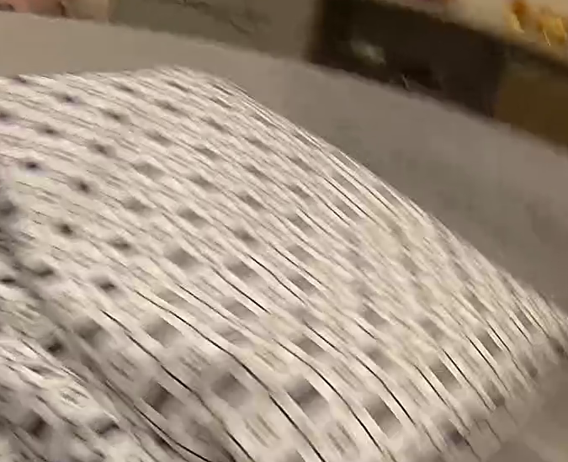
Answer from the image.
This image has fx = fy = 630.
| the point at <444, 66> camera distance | 1.63 m |
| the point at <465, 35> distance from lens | 1.59 m |
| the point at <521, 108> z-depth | 1.58 m |
